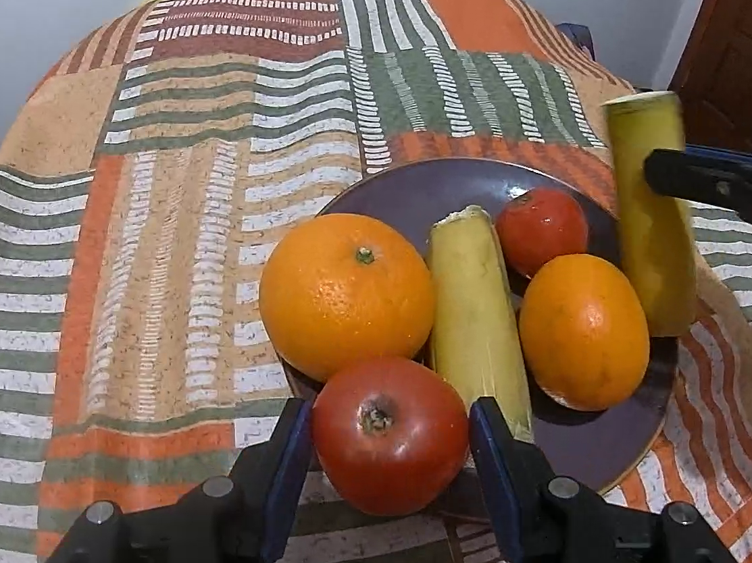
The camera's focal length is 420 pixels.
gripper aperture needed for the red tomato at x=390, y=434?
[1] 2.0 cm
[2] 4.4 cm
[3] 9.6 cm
[2]
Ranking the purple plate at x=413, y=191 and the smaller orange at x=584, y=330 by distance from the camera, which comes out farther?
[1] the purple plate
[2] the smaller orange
[1]
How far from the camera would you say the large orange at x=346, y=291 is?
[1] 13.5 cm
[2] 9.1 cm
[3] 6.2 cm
[1]
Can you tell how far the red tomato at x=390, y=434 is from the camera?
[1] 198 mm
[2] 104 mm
[2]
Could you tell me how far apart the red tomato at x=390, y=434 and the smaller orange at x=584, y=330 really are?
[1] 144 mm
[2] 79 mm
[2]
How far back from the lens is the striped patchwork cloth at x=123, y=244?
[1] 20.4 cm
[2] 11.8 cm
[1]
